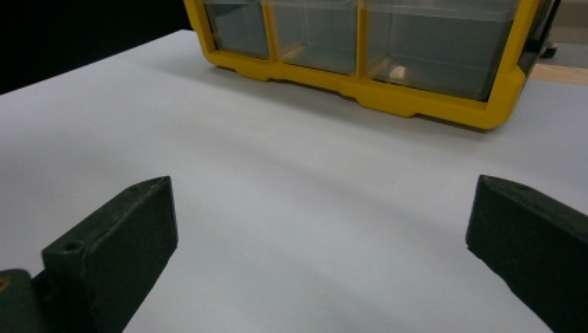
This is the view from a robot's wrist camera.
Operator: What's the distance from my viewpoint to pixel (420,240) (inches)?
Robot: 7.1 inches
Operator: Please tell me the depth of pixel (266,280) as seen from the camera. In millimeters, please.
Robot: 173 millimeters
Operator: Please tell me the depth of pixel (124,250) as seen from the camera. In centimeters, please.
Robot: 6.8 centimeters
